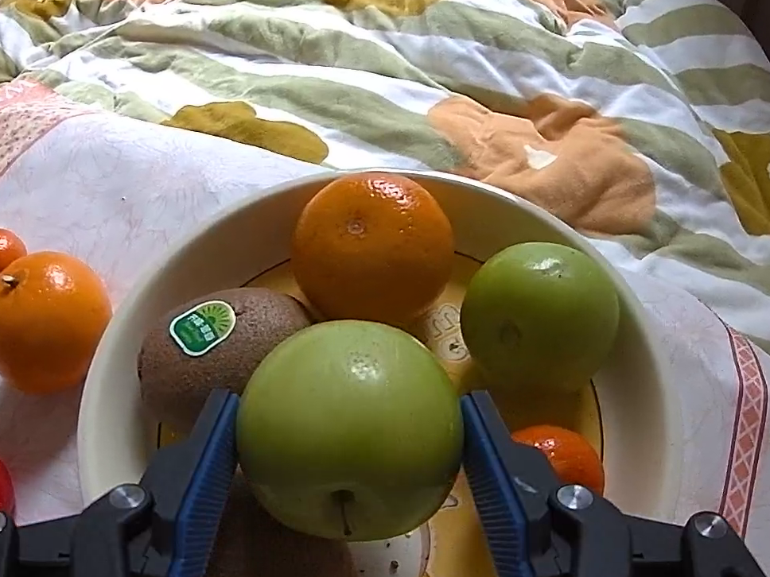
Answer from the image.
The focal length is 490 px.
Prompt: Benchmarked against the green sticker, is the green apple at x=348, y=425 farther or closer from the viewer's standpoint?
Response: closer

Prompt: Which way across the photo must the green apple be dragged so that it reaches the green sticker? Answer right or left.
Response: left

Prompt: If the green apple were slid to the green sticker, which way would it move in the image, down or up?
Response: up

Prompt: For grasp planning: is the width of the green apple more than 2.6 centimetres? Reply YES or NO.
Response: YES

